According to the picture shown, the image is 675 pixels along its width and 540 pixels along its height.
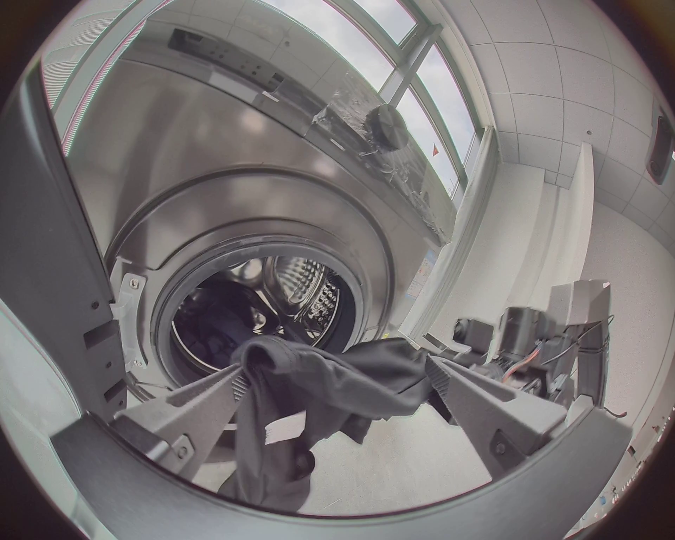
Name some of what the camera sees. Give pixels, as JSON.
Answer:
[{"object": "cloth", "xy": [332, 383]}]

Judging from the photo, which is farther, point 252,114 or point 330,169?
point 330,169

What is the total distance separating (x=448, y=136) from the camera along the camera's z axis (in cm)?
134.9

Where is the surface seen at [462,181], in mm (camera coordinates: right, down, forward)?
(1479, -1043, 1775)

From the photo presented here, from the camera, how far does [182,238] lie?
137mm

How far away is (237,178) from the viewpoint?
0.464 ft

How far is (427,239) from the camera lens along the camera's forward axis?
0.329 meters

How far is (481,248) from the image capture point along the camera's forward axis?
75.64 inches

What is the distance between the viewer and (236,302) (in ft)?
1.546

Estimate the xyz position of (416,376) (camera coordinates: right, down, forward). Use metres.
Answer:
(0.060, 0.081, 0.120)

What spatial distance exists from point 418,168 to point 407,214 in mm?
75

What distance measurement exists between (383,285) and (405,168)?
0.638ft

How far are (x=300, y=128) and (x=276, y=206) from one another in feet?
0.263

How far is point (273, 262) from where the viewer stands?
0.491m

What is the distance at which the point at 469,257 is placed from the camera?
6.613ft

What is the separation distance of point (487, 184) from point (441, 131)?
1.063 meters

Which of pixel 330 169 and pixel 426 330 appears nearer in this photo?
pixel 330 169

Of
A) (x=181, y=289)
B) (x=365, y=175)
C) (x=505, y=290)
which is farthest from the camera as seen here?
(x=505, y=290)
